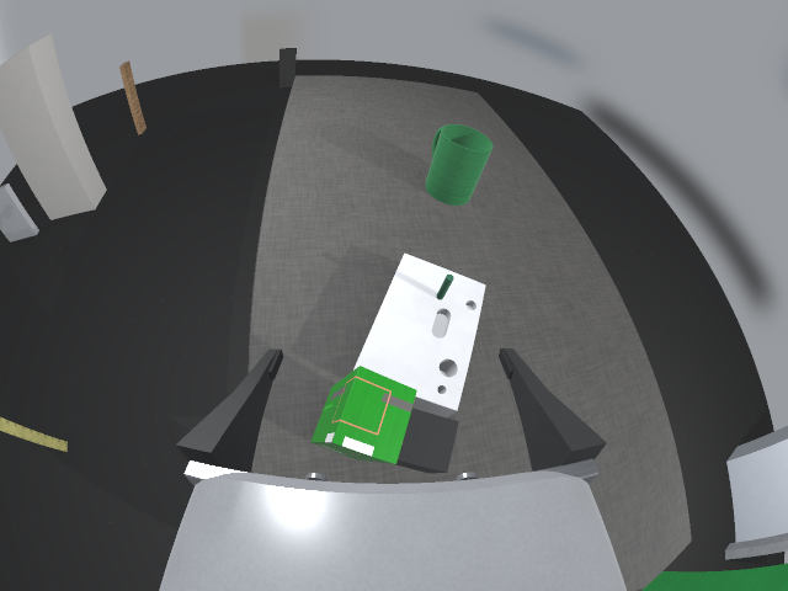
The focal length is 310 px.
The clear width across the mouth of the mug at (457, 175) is 78 millimeters.
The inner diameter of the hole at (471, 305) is 13 millimeters.
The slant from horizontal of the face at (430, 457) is 0 deg.
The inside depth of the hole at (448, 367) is 33 millimeters.
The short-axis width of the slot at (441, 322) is 16 millimeters.
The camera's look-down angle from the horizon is 56 deg.
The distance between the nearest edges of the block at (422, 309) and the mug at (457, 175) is 166 millimeters.
